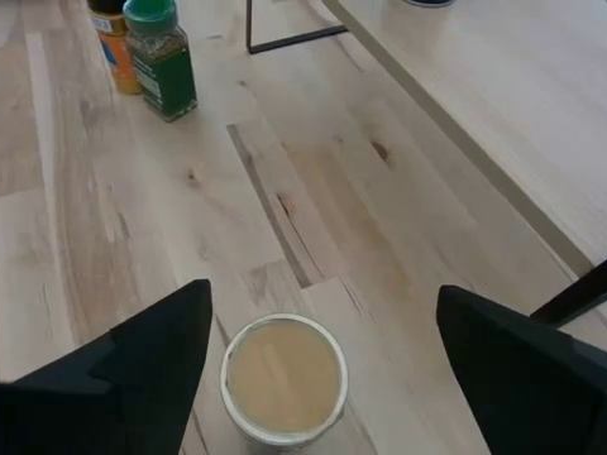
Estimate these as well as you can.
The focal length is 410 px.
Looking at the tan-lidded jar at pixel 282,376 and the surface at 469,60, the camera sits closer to the tan-lidded jar at pixel 282,376.
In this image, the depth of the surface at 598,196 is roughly 20.9 centimeters.
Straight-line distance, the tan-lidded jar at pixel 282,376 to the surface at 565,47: 28.1 centimeters.
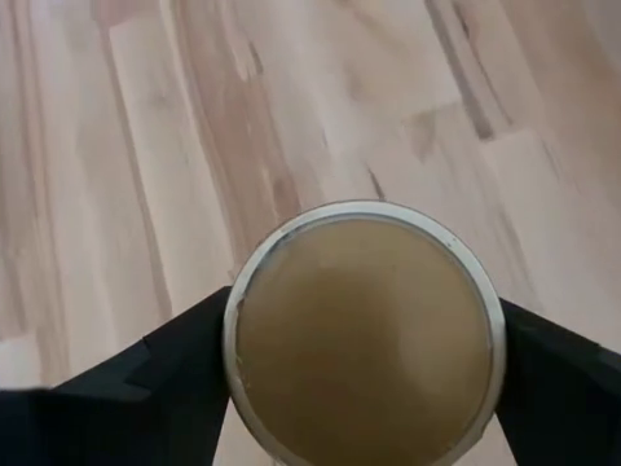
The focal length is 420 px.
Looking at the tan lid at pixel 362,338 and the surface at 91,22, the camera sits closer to the tan lid at pixel 362,338.
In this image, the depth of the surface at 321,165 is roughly 27.5 centimeters.
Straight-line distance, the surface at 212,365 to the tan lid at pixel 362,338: 3.0 centimeters.
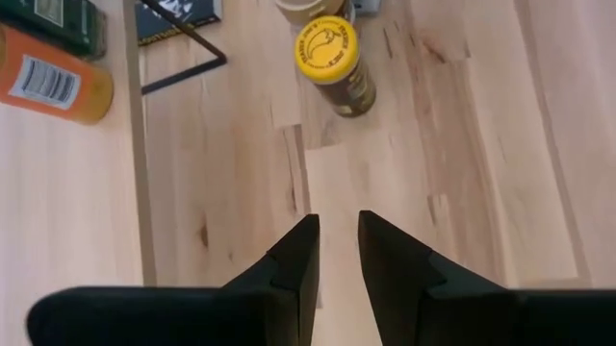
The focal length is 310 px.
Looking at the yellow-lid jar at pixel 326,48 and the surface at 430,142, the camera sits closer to the yellow-lid jar at pixel 326,48.
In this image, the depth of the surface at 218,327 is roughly 3.6 centimeters.
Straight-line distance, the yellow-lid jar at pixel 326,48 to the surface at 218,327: 22.1 centimeters.
